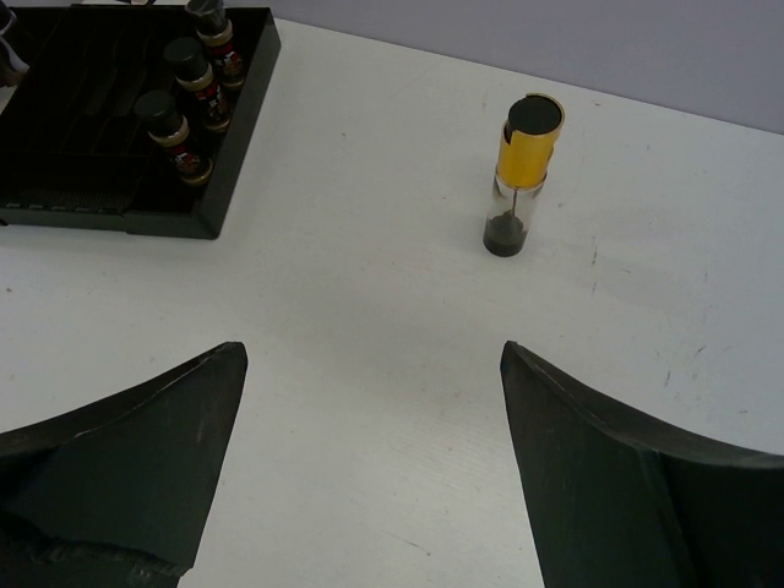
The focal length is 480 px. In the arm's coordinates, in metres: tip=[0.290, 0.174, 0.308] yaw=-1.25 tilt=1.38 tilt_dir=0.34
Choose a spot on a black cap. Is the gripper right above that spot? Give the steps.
Black cap: pixel (156, 109)
Spot straight below the gripper: (414, 481)
Error right in the picture ≈ -0.242 m
Error up in the picture ≈ 0.325 m
Picture right, in the arm's axes = (cos(yaw), sin(yaw)) = (cos(-1.25), sin(-1.25)) = (0.315, -0.949)
Picture up, in the arm's axes = (-sin(yaw), cos(yaw)) = (0.949, 0.315)
Move = error right × picture right + error up × picture up = -0.242 × (0.315, -0.949) + 0.325 × (0.949, 0.315) = (0.232, 0.332) m
New position = tip + move = (0.290, 0.174) + (0.232, 0.332) = (0.522, 0.506) m
Distance to move = √(0.232² + 0.332²) = 0.405 m
Lined up (within 0.02 m)? 0.405 ≥ 0.02, so no
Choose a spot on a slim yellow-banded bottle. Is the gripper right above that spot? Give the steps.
Slim yellow-banded bottle: pixel (532, 128)
Spot straight below the gripper: (414, 481)
Error right in the picture ≈ 0.094 m
Error up in the picture ≈ 0.213 m
Picture right, in the arm's axes = (cos(yaw), sin(yaw)) = (cos(-1.25), sin(-1.25)) = (0.315, -0.949)
Picture up, in the arm's axes = (-sin(yaw), cos(yaw)) = (0.949, 0.315)
Move = error right × picture right + error up × picture up = 0.094 × (0.315, -0.949) + 0.213 × (0.949, 0.315) = (0.232, -0.022) m
New position = tip + move = (0.290, 0.174) + (0.232, -0.022) = (0.522, 0.152) m
Distance to move = √(0.232² + (-0.022)²) = 0.233 m
Lined up (within 0.02 m)? 0.233 ≥ 0.02, so no
